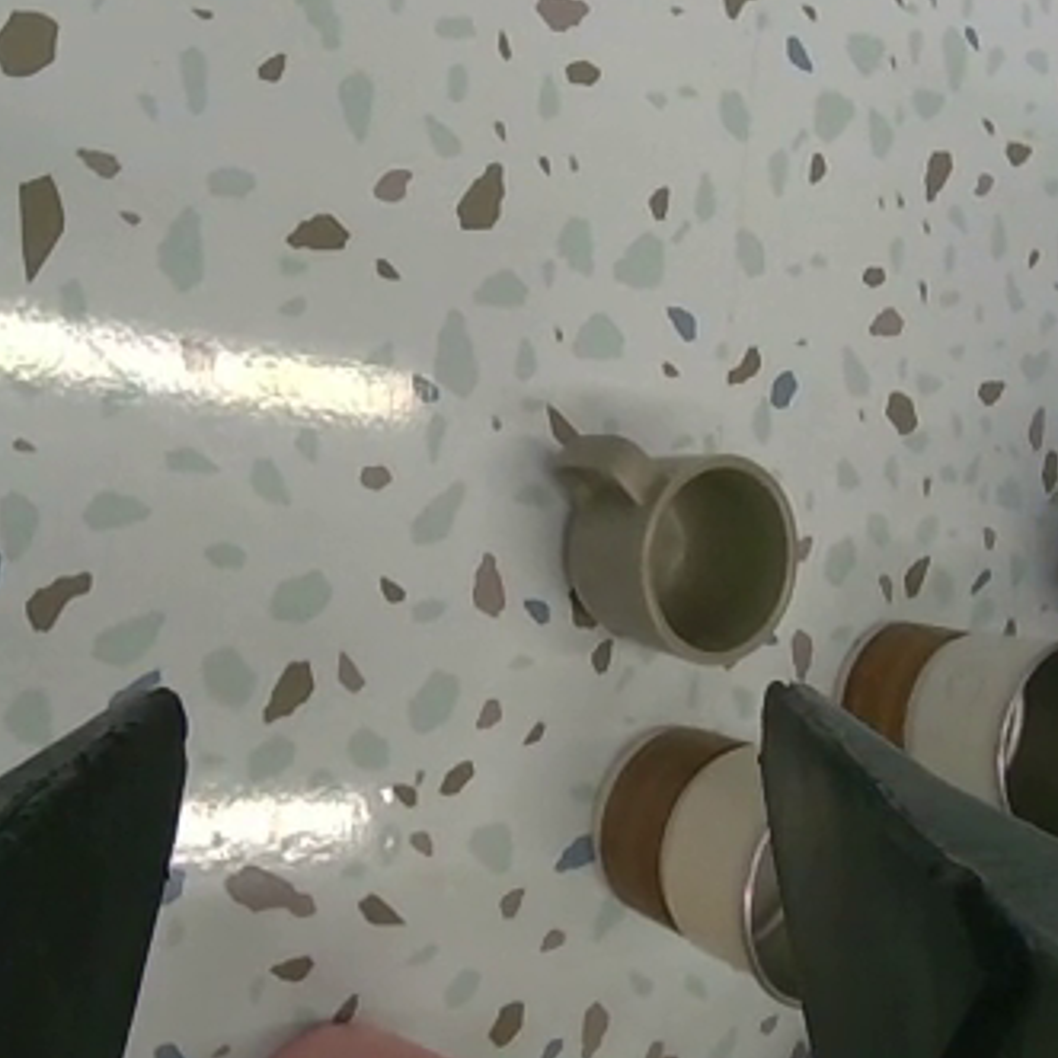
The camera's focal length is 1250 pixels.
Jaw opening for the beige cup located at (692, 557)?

The physical width of the beige cup located at (692, 557) comes out to 7.6 centimetres.

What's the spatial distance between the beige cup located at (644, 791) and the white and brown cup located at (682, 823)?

Taking depth into account, the beige cup located at (644, 791) and the white and brown cup located at (682, 823) are 2.3 centimetres apart.

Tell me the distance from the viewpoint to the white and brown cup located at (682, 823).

The white and brown cup located at (682, 823) appears at a camera distance of 40.0 centimetres.

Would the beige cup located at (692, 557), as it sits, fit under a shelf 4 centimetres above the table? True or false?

False

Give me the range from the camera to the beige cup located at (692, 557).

From where the picture was taken, the beige cup located at (692, 557) is about 43.6 centimetres away.

